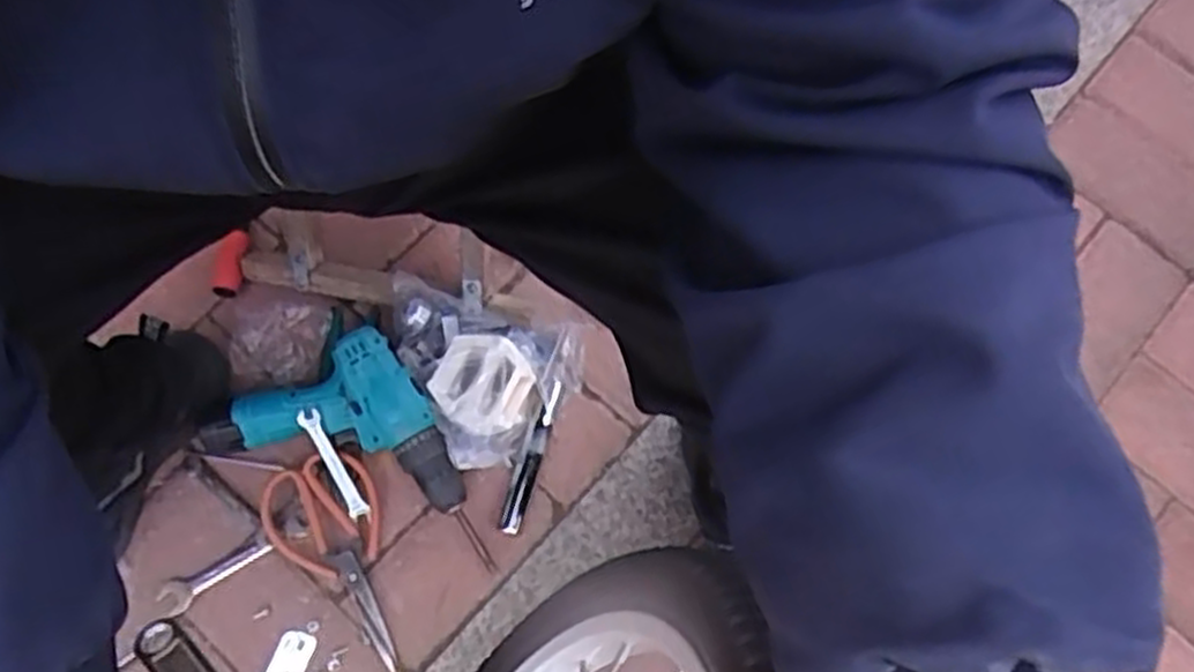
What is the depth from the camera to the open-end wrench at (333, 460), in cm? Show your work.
Edges: (303, 410), (363, 517)
Physical size across the line of sight ≈ 11.3 cm
Apparent size = √((363 − 303)² + (517 − 410)²) = 123 px
Focal length ≈ 890 px
Depth = focal length × physical size / apparent size = 890 × 11.3 / 123 = 81.8 cm
